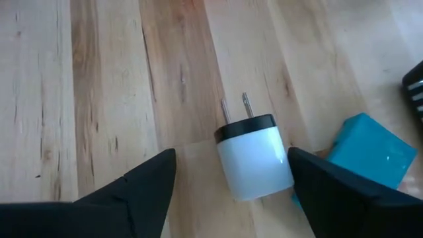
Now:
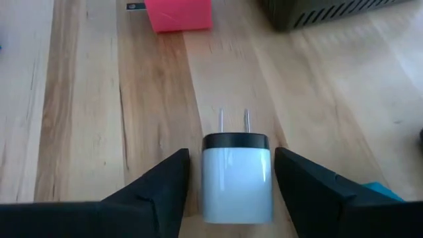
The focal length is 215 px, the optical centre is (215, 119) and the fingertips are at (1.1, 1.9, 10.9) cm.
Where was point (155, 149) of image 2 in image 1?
[178, 85]
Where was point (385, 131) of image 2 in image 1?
[375, 78]
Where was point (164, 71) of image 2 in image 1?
[183, 15]
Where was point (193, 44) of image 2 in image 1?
out of view
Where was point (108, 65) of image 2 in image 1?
[129, 6]
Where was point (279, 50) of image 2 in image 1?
[288, 2]
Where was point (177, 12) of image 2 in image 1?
out of view
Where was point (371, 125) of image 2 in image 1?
[363, 72]
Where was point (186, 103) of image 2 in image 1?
[205, 47]
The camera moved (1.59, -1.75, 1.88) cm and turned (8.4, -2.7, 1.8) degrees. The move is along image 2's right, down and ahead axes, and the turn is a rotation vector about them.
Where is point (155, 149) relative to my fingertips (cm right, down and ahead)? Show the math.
Match in image 1: (178, 85)
Lens distortion: small
Corrected for the turn = (178, 85) rotated by (-8.4, 2.7, -1.8) degrees = (188, 118)
Parallax in x = 188 - 155 = 33 px
Pixels from centre = 188 - 215 = -27 px
Depth = (focal length × move right - pixels from centre × move ahead) / parallax = (215 × 1.59 - (-27) × 1.88) / 33 = (341.85 - (-50.76)) / 33 = 392.61 / 33 = 11.9 cm
Right of the camera = (x - centre x) × depth / focal length = (155 - 215) × 11.9 / 215 = -3.3 cm
Down from the camera = (y - centre y) × depth / focal length = (149 - 119) × 11.9 / 215 = 1.7 cm
From the fingertips = (right, down, depth) - fingertips = (-3.3, 1.7, 11.9) - (1.1, 1.9, 10.9) = (-4.4, -0.2, 1.0) cm
If I closed now, would that point be between the fingertips? maybe
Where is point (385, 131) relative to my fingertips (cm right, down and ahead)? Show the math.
Match in image 1: (375, 78)
Lens distortion: small
Corrected for the turn = (375, 78) rotated by (-8.4, 2.7, -1.8) degrees = (387, 104)
Parallax in y = 104 - 131 = -27 px
Pixels from centre = 104 - 119 = -15 px
Depth = (focal length × move down - pixels from centre × move ahead) / parallax = (215 × (-1.75) - (-15) × 1.88) / (-27) = (-376.25 - (-28.2)) / (-27) = -348.05 / (-27) = 12.9 cm
Right of the camera ≈ 10.4 cm
Down from the camera ≈ 0.7 cm
From the fingertips = (right, down, depth) - fingertips = (10.4, 0.7, 12.9) - (1.1, 1.9, 10.9) = (9.3, -1.2, 2.0) cm
If I closed now, would that point be between the fingertips? no
